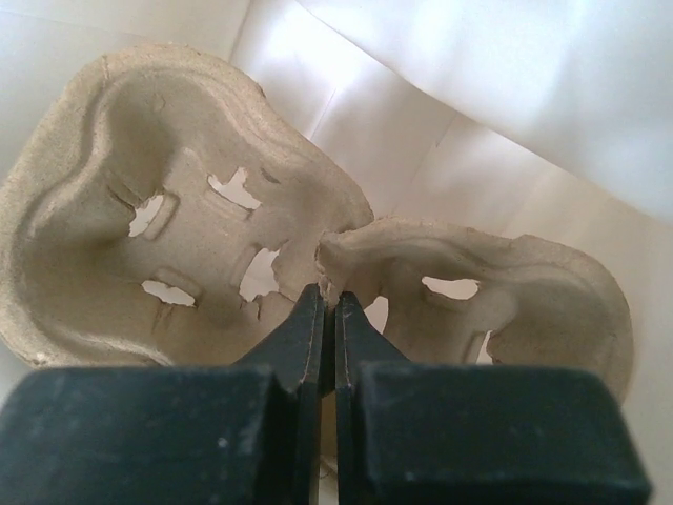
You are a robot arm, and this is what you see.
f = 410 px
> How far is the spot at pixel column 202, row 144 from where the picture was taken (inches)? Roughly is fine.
roughly 6 inches
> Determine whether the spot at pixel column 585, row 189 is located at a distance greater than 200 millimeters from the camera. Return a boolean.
true
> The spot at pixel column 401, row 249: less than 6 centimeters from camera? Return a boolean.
false
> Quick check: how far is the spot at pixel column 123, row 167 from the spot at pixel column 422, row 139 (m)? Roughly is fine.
roughly 0.19 meters
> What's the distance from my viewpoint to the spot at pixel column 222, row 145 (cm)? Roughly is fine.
roughly 14 centimeters
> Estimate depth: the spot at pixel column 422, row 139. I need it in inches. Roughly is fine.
roughly 11 inches
